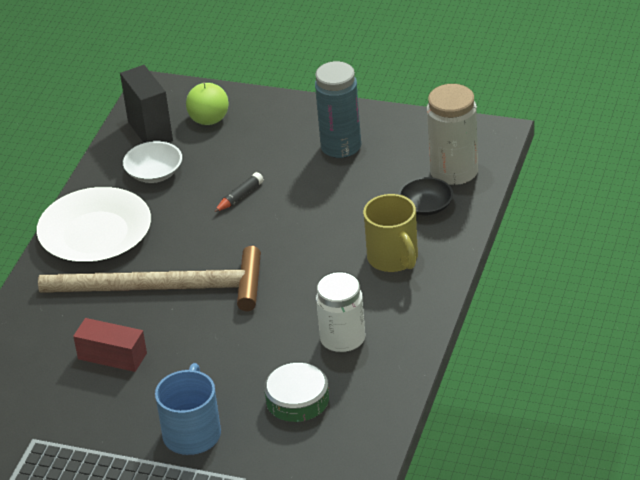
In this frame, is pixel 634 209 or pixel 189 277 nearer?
pixel 189 277

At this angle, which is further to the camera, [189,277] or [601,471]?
[601,471]

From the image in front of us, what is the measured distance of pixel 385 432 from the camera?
9.096 ft

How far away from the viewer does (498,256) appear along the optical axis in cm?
404.5

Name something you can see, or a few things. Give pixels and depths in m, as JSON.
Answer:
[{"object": "box", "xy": [146, 105], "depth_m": 3.217}, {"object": "block", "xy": [110, 344], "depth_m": 2.876}]

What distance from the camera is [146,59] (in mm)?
4625

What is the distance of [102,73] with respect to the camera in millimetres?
4597

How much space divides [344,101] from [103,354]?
1.815 feet

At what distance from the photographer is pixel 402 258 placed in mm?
2996

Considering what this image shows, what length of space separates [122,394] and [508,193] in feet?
2.216

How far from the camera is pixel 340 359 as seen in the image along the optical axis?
9.461 ft

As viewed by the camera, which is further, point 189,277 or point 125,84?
point 125,84

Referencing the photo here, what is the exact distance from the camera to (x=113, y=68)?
4609mm

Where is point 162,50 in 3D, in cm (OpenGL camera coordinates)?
(-34.7, 41.8, -464.7)

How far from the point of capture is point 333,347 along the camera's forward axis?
2.885 m

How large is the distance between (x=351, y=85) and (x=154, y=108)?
31.3cm

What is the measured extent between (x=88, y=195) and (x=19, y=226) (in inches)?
42.62

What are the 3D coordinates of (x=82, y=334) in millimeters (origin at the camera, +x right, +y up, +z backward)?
(-326, -130, -2896)
